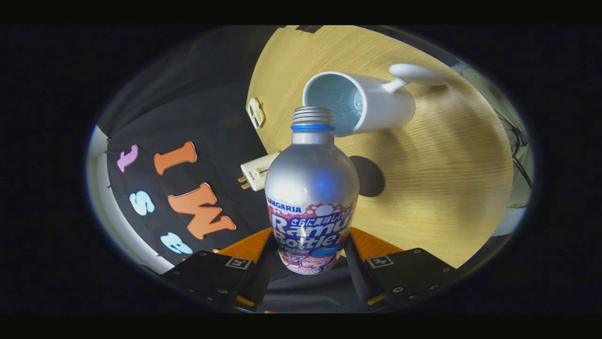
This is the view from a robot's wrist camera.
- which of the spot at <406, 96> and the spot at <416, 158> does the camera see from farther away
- the spot at <416, 158>
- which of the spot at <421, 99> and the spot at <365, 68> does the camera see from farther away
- the spot at <365, 68>
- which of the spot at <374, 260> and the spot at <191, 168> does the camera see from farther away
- the spot at <191, 168>
